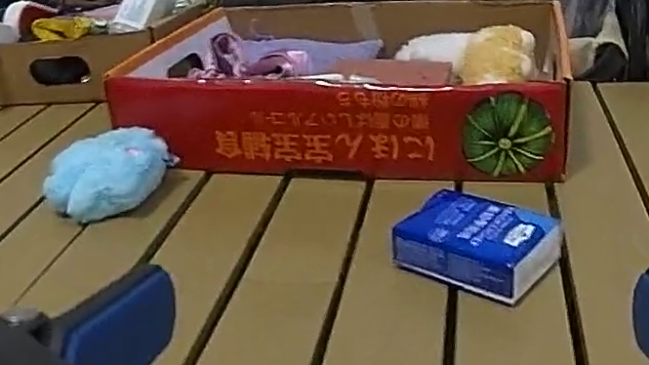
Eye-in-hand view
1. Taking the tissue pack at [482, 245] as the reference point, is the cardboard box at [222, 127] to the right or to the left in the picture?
left
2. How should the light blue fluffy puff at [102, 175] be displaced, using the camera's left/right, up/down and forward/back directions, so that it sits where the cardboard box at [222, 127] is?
right: 6.6cm, up: 2.9cm, forward: 5.4cm
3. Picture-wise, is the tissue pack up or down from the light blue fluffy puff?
down
